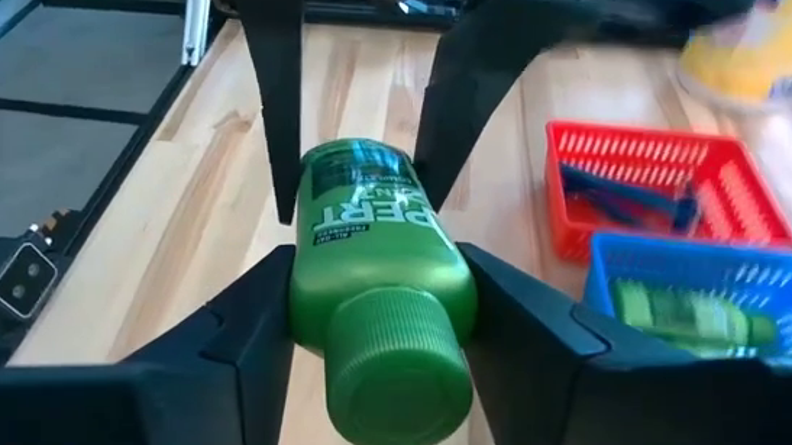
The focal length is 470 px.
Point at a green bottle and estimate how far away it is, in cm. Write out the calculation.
Location: (381, 284)
Opposite edges: (290, 295), (475, 295)
Size in the image = 475 − 290 = 185 px
Actual size ≈ 3.4 cm
Depth = focal length × actual size ÷ size in the image = 470 × 3.4 ÷ 185 = 8.6 cm
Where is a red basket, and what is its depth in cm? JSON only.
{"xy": [655, 158], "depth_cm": 40.1}
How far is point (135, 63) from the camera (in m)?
2.048
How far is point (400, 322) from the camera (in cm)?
7.6
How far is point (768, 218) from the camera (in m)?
0.334
